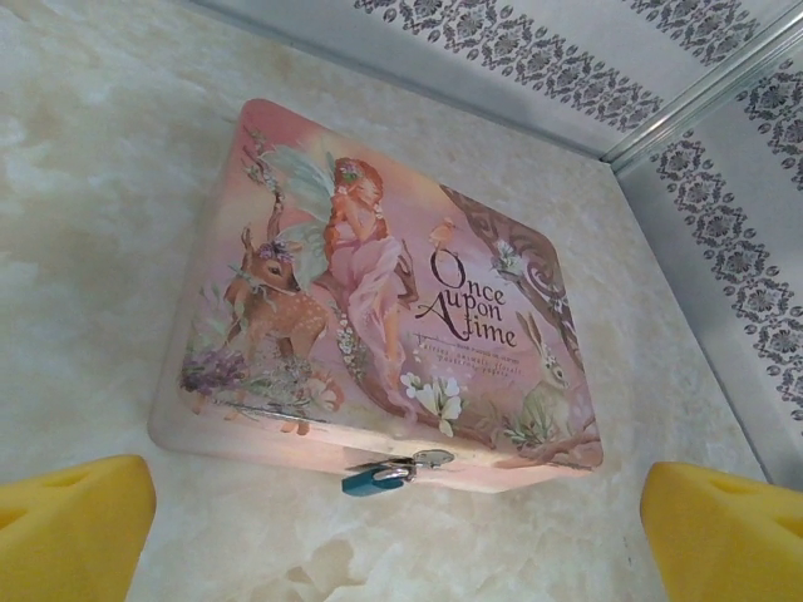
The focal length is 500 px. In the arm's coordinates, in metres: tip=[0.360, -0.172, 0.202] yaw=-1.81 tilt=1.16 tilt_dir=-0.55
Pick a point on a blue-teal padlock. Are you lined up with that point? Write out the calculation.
Blue-teal padlock: at (370, 478)
Going straight down, the gripper lands at: (160, 575)
Gap right in the picture ≈ 0.086 m
Gap up in the picture ≈ 0.048 m
Picture right, in the arm's axes = (cos(yaw), sin(yaw)) = (cos(-1.81), sin(-1.81)) = (-0.237, -0.972)
Picture up, in the arm's axes = (-sin(yaw), cos(yaw)) = (0.972, -0.237)
Move = gap right × picture right + gap up × picture up = 0.086 × (-0.237, -0.972) + 0.048 × (0.972, -0.237) = (0.026, -0.095) m
Goal = tip + move = (0.360, -0.172) + (0.026, -0.095) = (0.386, -0.267) m
Length of the move = √(0.026² + (-0.095)²) = 0.098 m
Lined up (within 0.02 m)? 0.098 ≥ 0.02, so no
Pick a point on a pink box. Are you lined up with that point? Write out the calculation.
Pink box: at (377, 289)
Going straight down, the gripper lands at: (160, 575)
Gap right in the picture ≈ 0.054 m
Gap up in the picture ≈ 0.128 m
Picture right, in the arm's axes = (cos(yaw), sin(yaw)) = (cos(-1.81), sin(-1.81)) = (-0.237, -0.972)
Picture up, in the arm's axes = (-sin(yaw), cos(yaw)) = (0.972, -0.237)
Move = gap right × picture right + gap up × picture up = 0.054 × (-0.237, -0.972) + 0.128 × (0.972, -0.237) = (0.112, -0.083) m
Goal = tip + move = (0.360, -0.172) + (0.112, -0.083) = (0.472, -0.255) m
Length of the move = √(0.112² + (-0.083)²) = 0.139 m
Lined up (within 0.02 m)? 0.139 ≥ 0.02, so no
